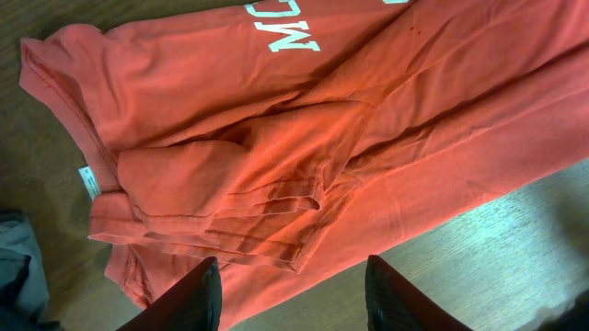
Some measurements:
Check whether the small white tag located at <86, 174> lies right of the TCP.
nope
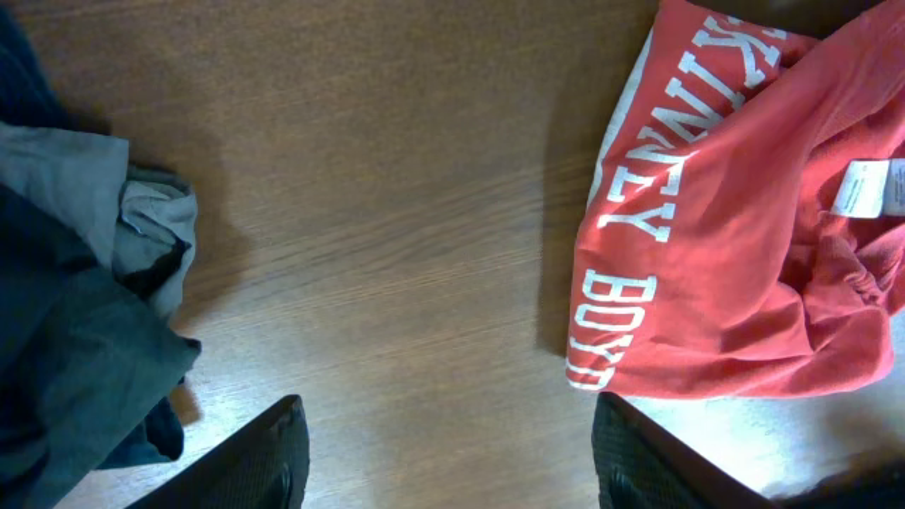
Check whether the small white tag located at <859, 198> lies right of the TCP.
yep
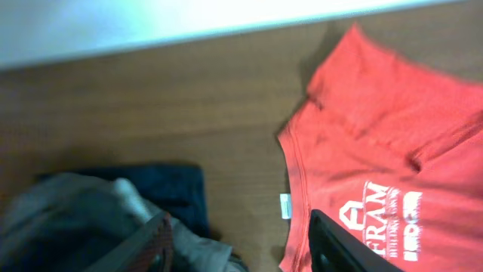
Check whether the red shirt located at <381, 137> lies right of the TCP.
yep
